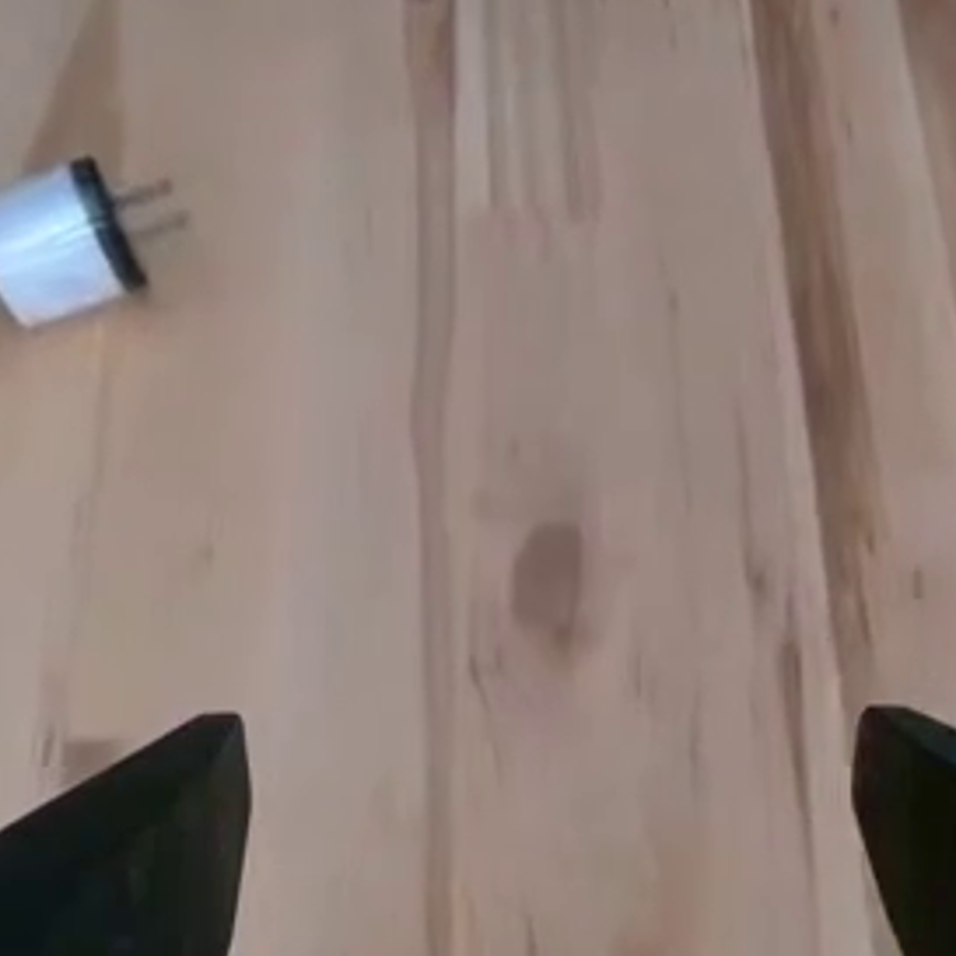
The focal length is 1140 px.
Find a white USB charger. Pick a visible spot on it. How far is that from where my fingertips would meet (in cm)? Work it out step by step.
Where the fingertips would meet: pixel (578, 753), depth ~ 10.9 cm
White USB charger: pixel (54, 246), depth ~ 27.6 cm
Forward = object depth - fingertip depth = 27.6 - 10.9 = 16.7 cm
Right of the fingertips ~ -11.2 cm
Down from the fingertips ~ -9.5 cm
Distance = sqrt(forward**2 + right**2 + down**2) = sqrt(16.7**2 + (-11.2)**2 + (-9.5)**2) = 22.2 cm
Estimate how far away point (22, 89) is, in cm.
33.1
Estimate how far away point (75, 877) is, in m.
0.071
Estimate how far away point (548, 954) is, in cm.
23.9
